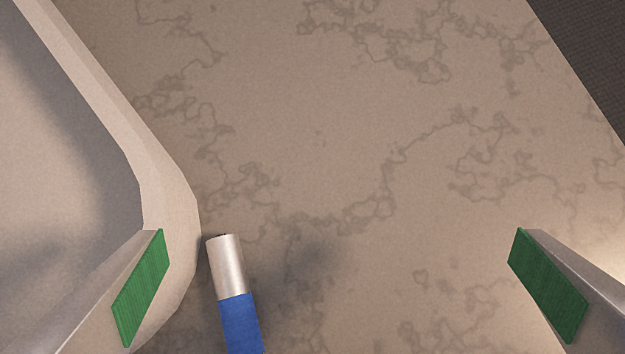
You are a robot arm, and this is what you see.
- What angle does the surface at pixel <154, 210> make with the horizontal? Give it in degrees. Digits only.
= 0
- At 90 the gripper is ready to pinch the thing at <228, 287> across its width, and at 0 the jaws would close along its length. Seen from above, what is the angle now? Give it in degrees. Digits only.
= 74
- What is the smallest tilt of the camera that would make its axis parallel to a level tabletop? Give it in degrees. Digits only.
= 75
